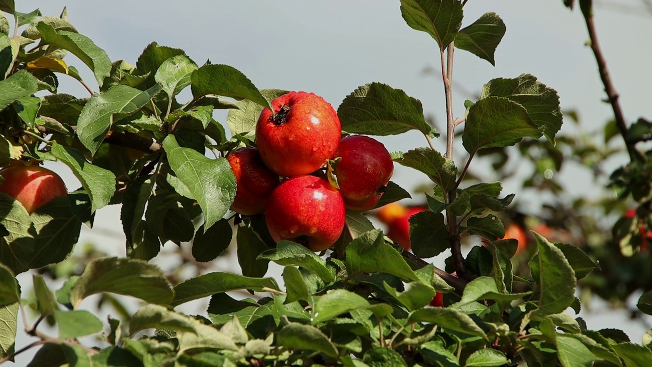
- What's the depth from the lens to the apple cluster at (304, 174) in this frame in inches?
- ~32.0 in
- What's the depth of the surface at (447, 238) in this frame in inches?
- ~32.7 in
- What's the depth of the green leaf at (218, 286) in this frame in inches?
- ~27.9 in
